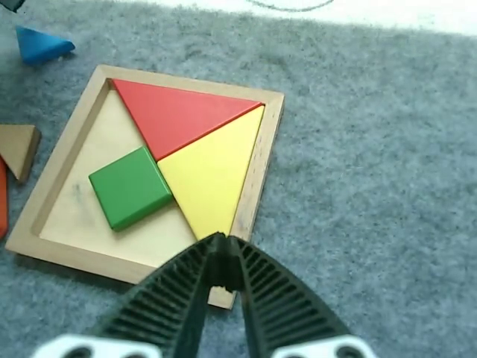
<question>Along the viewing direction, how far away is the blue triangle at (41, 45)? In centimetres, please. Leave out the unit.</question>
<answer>22.4</answer>
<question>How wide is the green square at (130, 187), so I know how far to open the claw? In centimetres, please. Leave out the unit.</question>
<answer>3.4</answer>
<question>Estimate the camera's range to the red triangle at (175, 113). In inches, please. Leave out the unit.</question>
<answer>7.6</answer>
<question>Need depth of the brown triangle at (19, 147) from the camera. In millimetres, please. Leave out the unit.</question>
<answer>193</answer>
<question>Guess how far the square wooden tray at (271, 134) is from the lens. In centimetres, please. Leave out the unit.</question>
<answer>18.3</answer>
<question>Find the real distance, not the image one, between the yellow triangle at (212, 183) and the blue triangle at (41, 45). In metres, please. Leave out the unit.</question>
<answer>0.158</answer>
